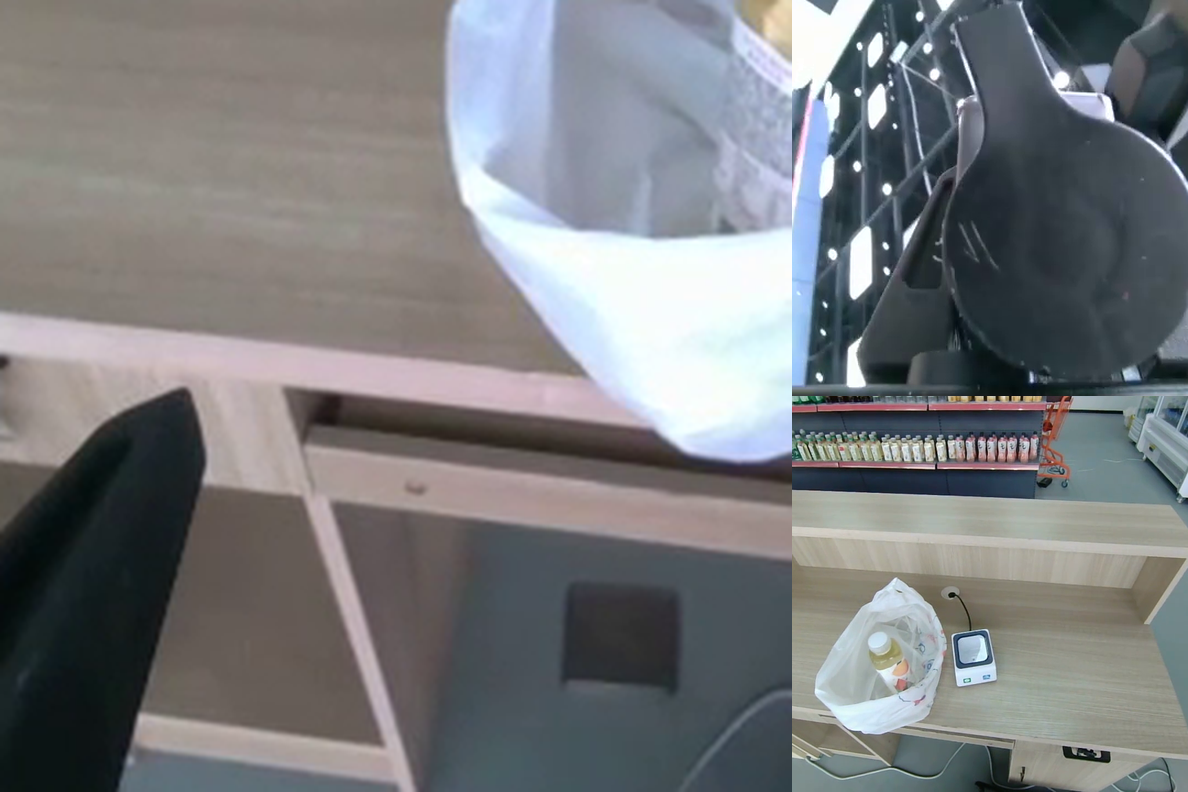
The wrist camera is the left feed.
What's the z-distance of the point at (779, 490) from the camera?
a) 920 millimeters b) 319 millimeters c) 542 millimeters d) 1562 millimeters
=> c
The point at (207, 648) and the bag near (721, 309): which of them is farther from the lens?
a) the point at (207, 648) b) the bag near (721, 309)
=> a
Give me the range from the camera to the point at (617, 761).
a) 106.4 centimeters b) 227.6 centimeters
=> a
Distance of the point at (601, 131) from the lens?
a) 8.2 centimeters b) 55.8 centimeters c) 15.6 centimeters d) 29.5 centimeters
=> b
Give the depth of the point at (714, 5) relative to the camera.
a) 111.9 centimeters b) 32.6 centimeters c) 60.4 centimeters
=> c
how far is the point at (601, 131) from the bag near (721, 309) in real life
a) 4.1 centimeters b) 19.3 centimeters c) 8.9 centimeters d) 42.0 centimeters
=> b
